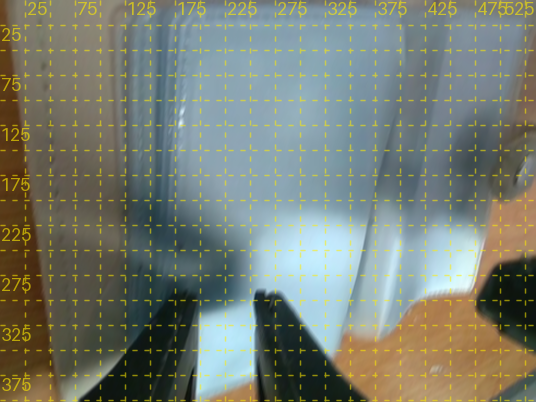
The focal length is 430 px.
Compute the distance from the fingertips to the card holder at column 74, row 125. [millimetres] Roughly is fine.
about 54 millimeters

